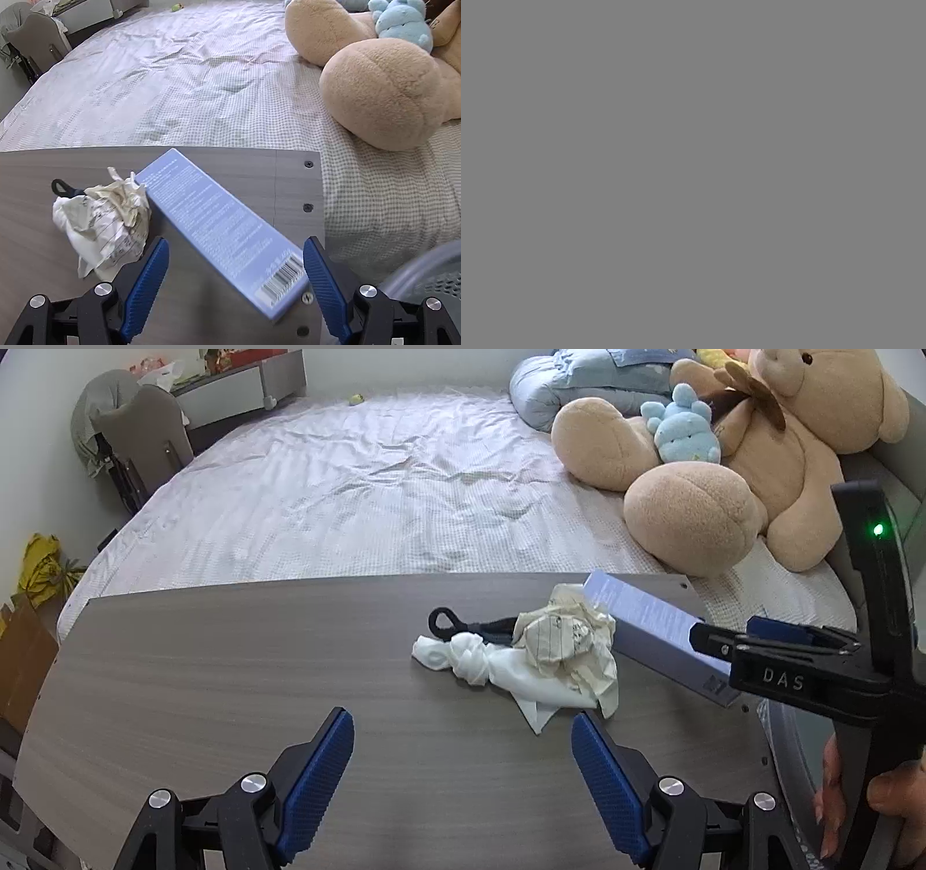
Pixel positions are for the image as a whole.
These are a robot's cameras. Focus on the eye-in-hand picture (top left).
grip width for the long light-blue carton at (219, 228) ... 4.4 centimeters
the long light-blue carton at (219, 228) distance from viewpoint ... 15.4 centimeters
